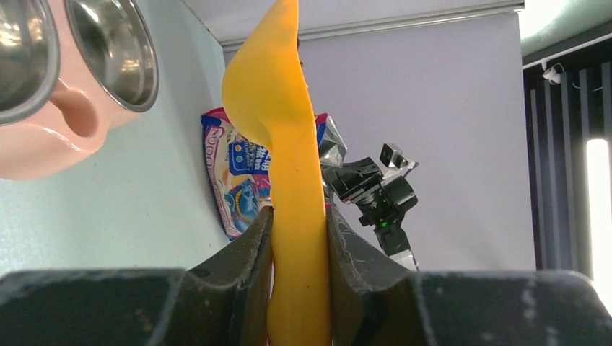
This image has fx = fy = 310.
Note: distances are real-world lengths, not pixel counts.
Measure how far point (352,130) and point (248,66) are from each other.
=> 34.9 inches
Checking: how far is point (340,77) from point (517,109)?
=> 23.0 inches
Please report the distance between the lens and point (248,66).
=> 5.9 inches
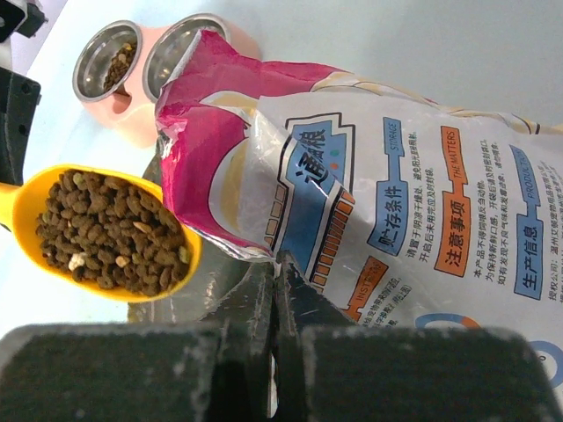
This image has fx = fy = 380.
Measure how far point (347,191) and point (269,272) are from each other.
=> 1.5 inches
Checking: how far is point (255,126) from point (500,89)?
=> 12.6 inches
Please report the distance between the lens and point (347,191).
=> 5.1 inches
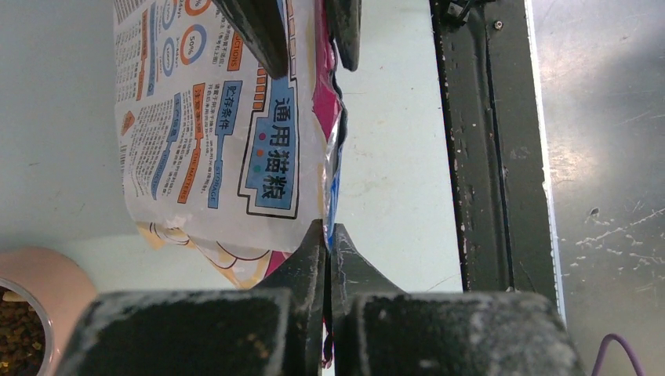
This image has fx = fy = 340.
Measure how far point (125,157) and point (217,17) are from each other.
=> 4.9 inches
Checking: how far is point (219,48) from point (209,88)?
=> 0.9 inches
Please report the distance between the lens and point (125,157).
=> 9.6 inches
